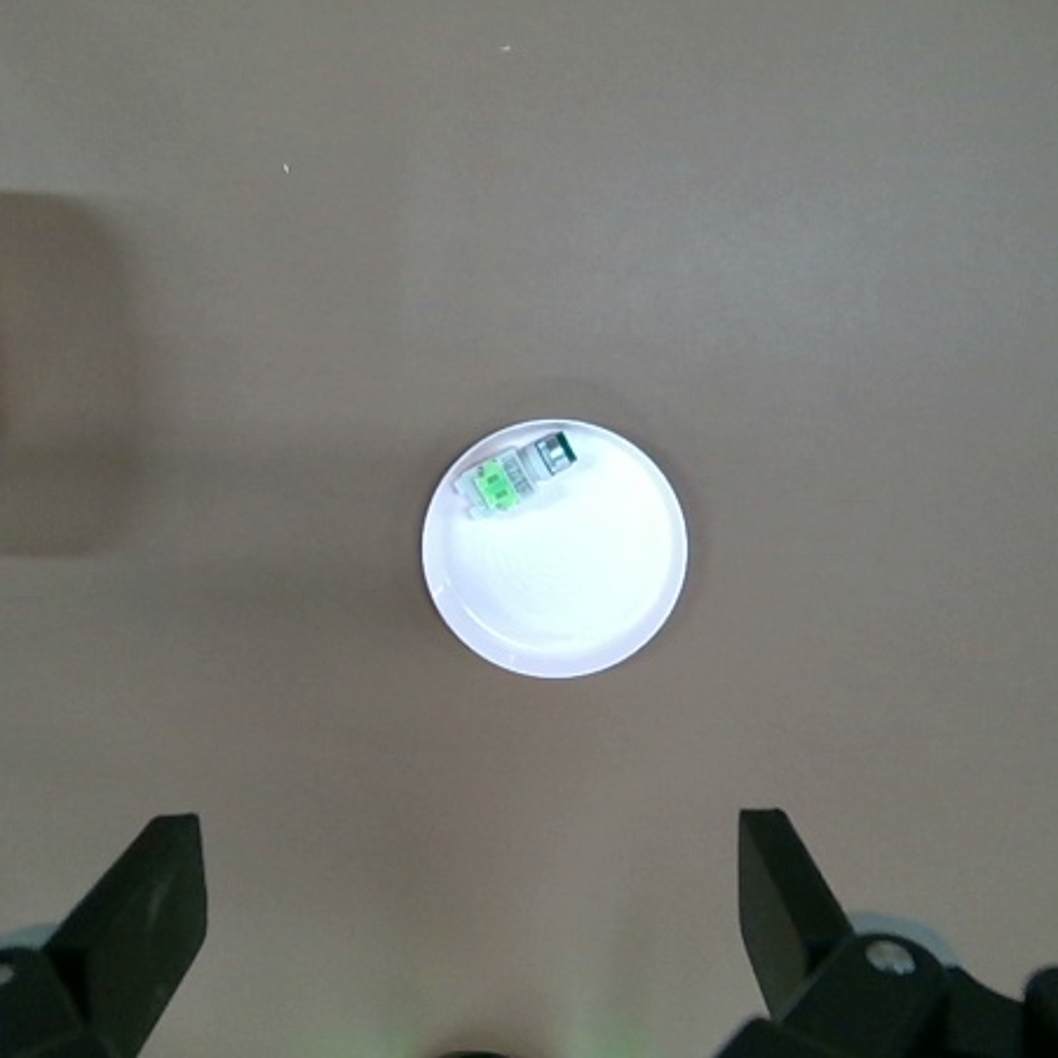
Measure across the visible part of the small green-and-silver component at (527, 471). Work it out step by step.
Actual span ≈ 8.0 cm
Opposite edges: (465, 499), (573, 452)
Span in the image = √((573 − 465)² + (499 − 452)²) = 118 px
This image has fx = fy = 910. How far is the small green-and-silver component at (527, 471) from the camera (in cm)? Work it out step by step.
Distance from the camera = focal length × actual span ÷ span in the image = 910 × 8.0 ÷ 118 = 61.7 cm
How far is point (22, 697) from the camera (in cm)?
68.6
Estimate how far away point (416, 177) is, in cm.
61.1
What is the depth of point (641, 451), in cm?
63.8
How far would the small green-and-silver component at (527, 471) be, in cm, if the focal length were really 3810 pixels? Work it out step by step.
Distance from the camera = focal length × actual span ÷ span in the image = 3810 × 8.0 ÷ 118 = 258.3 cm
